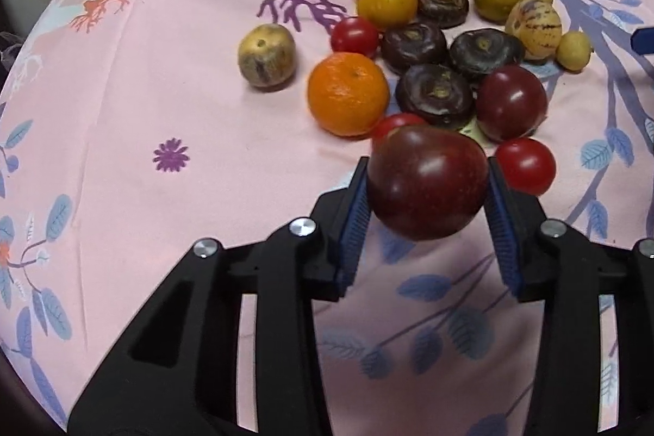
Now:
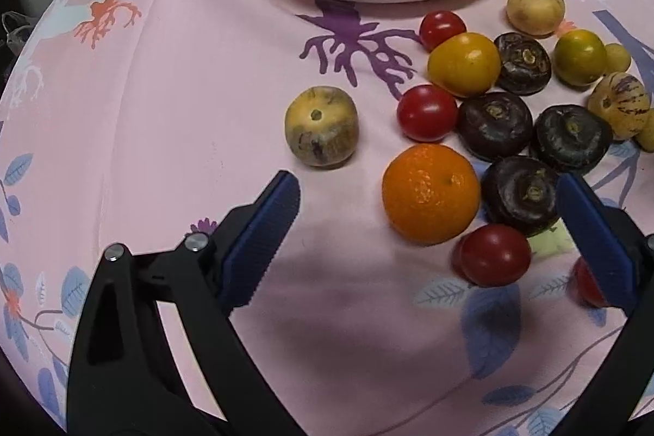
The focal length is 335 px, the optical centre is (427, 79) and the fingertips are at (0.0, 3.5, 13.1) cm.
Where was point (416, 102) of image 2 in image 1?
[343, 29]
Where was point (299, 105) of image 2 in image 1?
[248, 38]
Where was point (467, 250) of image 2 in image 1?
[376, 135]
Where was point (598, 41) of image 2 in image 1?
out of view
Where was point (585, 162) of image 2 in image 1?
[495, 70]
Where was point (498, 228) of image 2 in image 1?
[404, 115]
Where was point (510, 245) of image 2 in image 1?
[410, 124]
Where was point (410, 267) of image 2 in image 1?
[332, 161]
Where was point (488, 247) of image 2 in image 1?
[392, 127]
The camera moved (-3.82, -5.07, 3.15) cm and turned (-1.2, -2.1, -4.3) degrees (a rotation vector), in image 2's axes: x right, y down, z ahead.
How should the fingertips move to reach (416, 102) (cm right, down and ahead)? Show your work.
Match in image 1: (343, 29)
Lens distortion: small
Without the rotation = (343, 29) rotated by (1.2, 2.1, 4.3) degrees = (360, 17)
Parallax in y = 17 - 102 = -85 px
Pixels from centre = 17 - 79 = -62 px
Depth = (focal length * move down - pixels from centre * move ahead) / parallax = (335 * (-5.07) - (-62) * 3.15) / (-85) = (-1698.45 - (-195.3)) / (-85) = -1503.15 / (-85) = 17.7 cm
Right of the camera = (x - centre x) * depth / focal length = (416 - 427) * 17.7 / 335 = -0.6 cm
Down from the camera = (y - centre y) * depth / focal length = (102 - 79) * 17.7 / 335 = 1.2 cm
Offset = (right, down, depth) - fingertips = (-0.6, 1.2, 17.7) - (0.0, 3.5, 13.1) = (-0.6, -2.3, 4.6) cm
Between the fingers? no
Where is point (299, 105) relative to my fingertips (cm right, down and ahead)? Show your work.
Match in image 1: (248, 38)
Lens distortion: too large to triangulate
Depth by eye ~ 15.8 cm
Right of the camera ~ -6.4 cm
Down from the camera ~ 1.3 cm
Offset = (right, down, depth) - fingertips = (-6.4, 1.3, 15.8) - (0.0, 3.5, 13.1) = (-6.4, -2.2, 2.7) cm
Between the fingers? no
